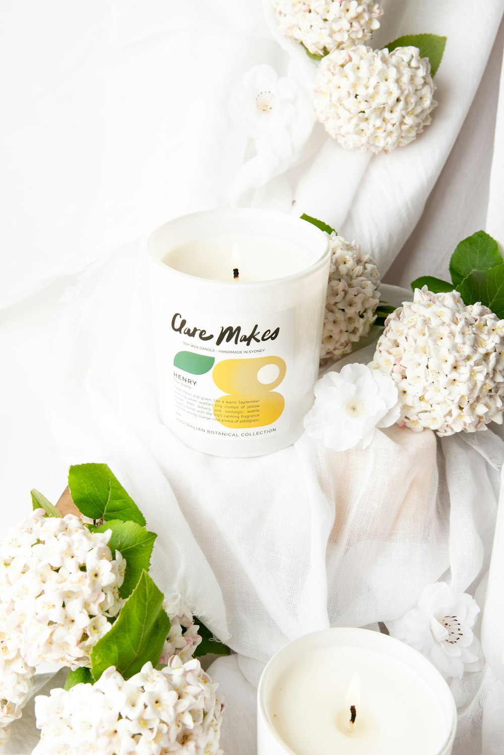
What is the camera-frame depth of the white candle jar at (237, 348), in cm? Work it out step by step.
Opposite edges: (241, 209), (242, 458)
True span parallel to the image plane: about 18.3 cm
Span in the image = sqrt((242 - 241)^2 + (458 - 209)^2) = 249 px
Focal length: about 700 px
Distance = focal length * true span / span in the image = 700 * 18.3 / 249 = 51.4 cm
